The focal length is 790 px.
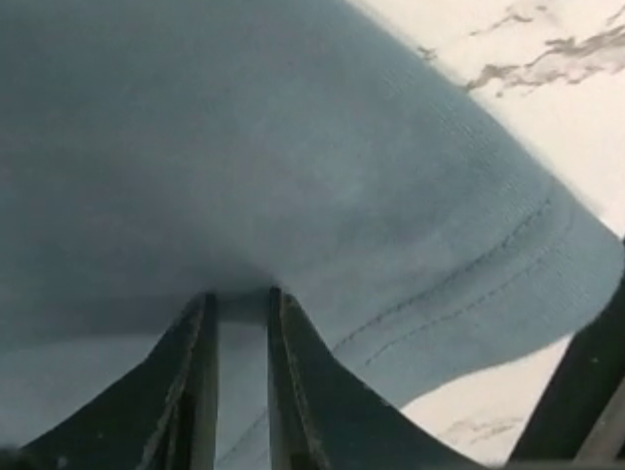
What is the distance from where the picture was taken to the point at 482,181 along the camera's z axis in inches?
5.55

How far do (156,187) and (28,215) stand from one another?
2.4cm

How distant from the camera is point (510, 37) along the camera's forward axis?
0.125 metres

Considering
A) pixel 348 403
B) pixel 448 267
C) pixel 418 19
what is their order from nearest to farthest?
pixel 348 403 < pixel 418 19 < pixel 448 267

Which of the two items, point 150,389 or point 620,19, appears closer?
point 150,389

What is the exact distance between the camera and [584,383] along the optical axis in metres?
0.185

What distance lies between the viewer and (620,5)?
0.408ft

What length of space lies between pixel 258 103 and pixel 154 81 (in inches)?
0.67

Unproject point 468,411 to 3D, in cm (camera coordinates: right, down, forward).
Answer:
(3.6, 4.1, 18.6)

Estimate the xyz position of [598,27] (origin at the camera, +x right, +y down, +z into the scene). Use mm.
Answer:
(45, -33, 126)

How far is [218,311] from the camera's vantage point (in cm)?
15.5

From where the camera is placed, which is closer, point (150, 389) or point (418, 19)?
point (150, 389)

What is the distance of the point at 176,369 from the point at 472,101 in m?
0.066

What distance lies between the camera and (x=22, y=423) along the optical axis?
172 millimetres

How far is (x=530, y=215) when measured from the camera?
148 mm

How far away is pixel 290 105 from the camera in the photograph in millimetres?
127

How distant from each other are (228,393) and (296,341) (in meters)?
0.057

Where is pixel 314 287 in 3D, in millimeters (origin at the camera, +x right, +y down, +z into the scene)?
(0, 10, 155)

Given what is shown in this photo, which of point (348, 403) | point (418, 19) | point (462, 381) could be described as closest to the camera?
point (348, 403)

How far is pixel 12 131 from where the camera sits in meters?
0.125

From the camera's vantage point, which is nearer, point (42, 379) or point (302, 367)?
point (302, 367)

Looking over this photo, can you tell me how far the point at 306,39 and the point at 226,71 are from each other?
13 mm
